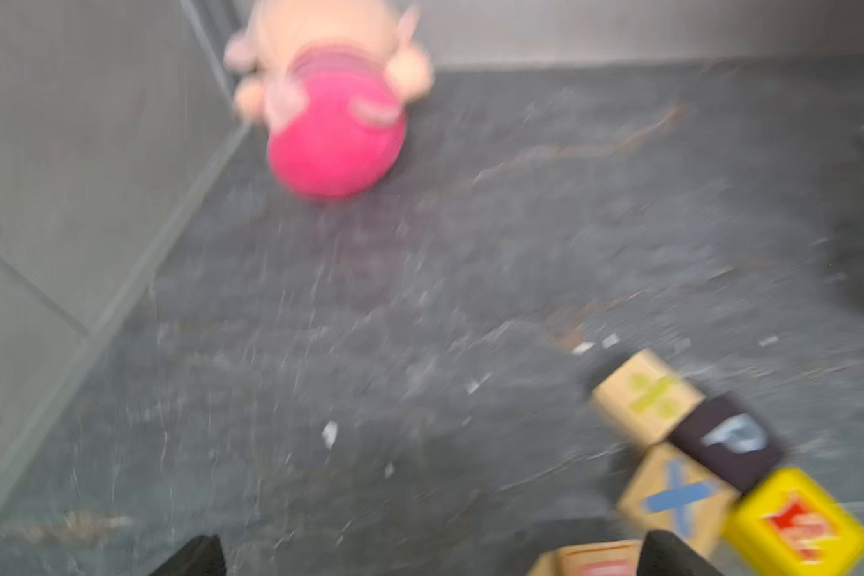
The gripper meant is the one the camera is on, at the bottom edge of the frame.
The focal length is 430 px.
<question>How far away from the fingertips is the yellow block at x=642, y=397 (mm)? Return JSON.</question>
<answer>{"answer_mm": 129}</answer>
